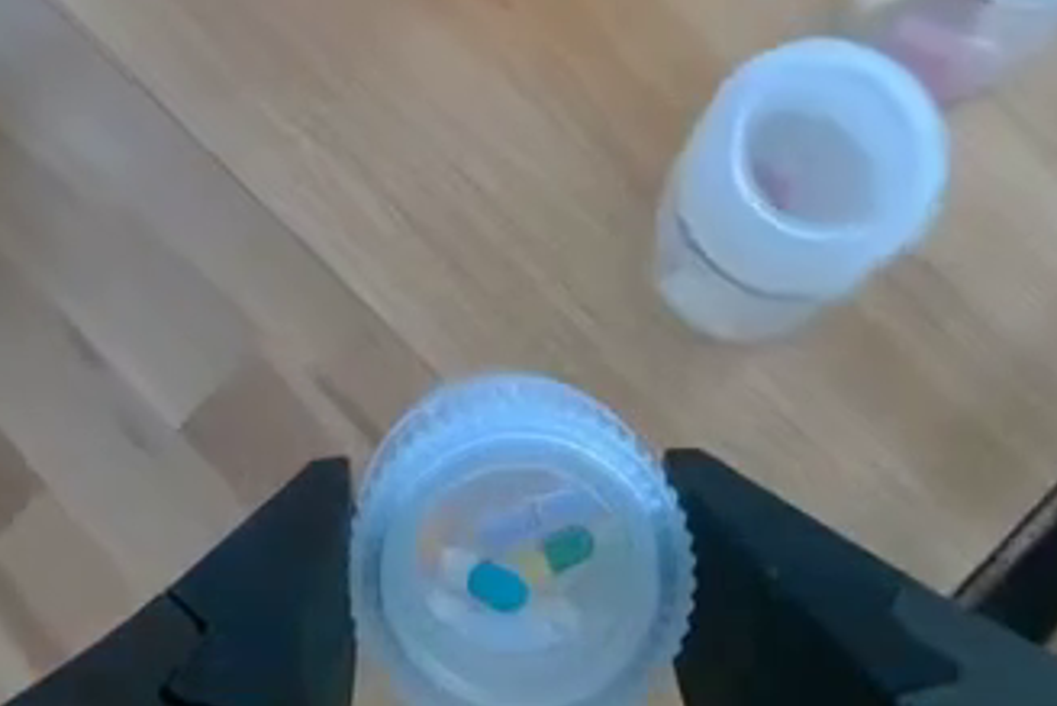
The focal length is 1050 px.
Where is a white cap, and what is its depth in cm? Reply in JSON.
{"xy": [810, 175], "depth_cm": 14.1}
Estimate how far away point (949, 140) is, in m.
0.192
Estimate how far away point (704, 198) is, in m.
0.144
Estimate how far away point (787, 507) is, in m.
0.090
